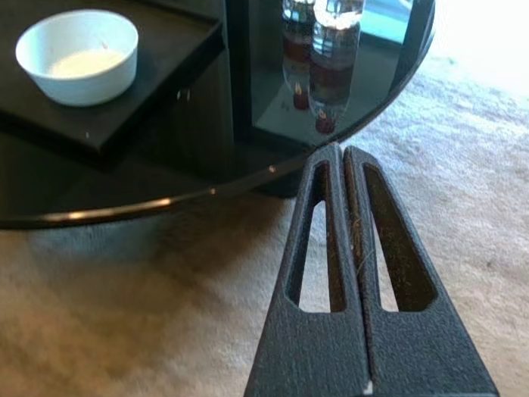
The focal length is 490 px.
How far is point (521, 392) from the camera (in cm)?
76.8
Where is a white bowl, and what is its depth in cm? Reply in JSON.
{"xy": [79, 45], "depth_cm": 55.1}
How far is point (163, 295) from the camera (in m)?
0.835
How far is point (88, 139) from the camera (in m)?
0.475
